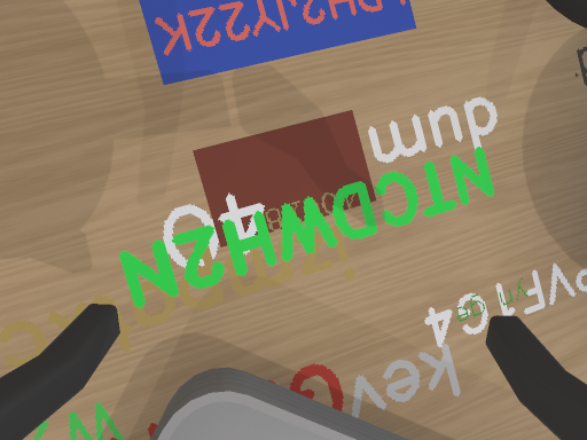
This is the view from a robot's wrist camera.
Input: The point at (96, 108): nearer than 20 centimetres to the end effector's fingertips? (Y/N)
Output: Y
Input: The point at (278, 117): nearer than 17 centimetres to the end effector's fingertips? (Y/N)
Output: Y
